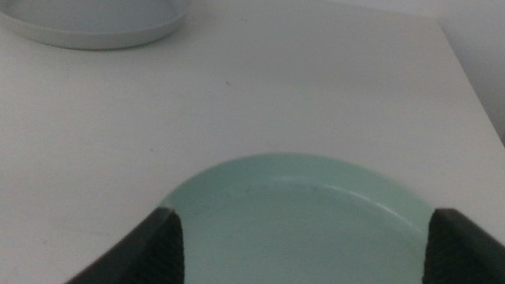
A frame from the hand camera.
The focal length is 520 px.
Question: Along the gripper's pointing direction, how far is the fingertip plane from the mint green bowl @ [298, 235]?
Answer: Approximately 164 mm.

